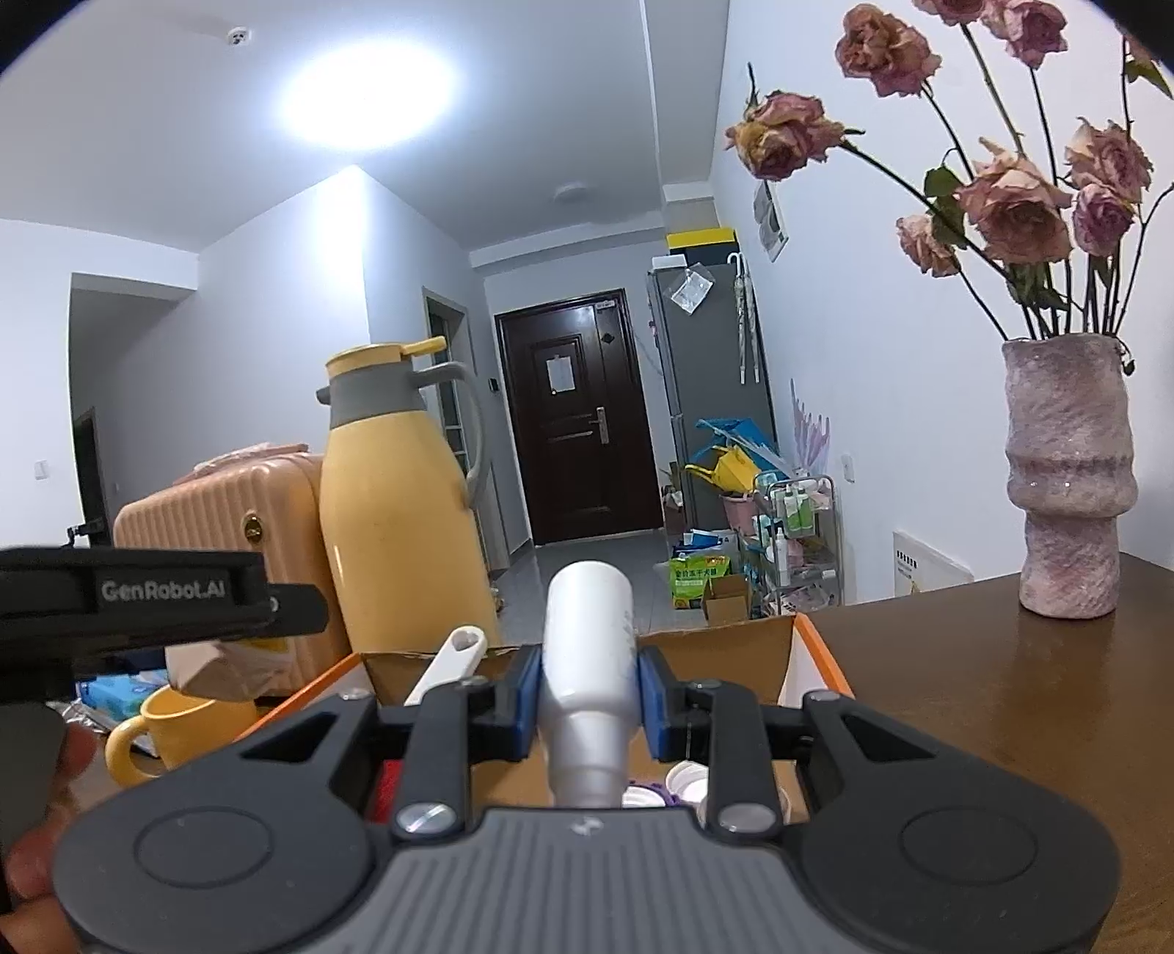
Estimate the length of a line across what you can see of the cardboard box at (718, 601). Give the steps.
Physical size: about 18.7 cm
Edges: (702, 604), (750, 596)
Size in pixels = sqrt((750 - 702)^2 + (604 - 596)^2) = 49 px
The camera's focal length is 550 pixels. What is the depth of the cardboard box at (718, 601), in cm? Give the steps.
Distance = focal length * physical size / size in pixels = 550 * 18.7 / 49 = 209.9 cm
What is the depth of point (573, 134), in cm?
259.4
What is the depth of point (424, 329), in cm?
322.6
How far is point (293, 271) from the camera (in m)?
2.50
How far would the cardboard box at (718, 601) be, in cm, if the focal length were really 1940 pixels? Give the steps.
Distance = focal length * physical size / size in pixels = 1940 * 18.7 / 49 = 740.4 cm
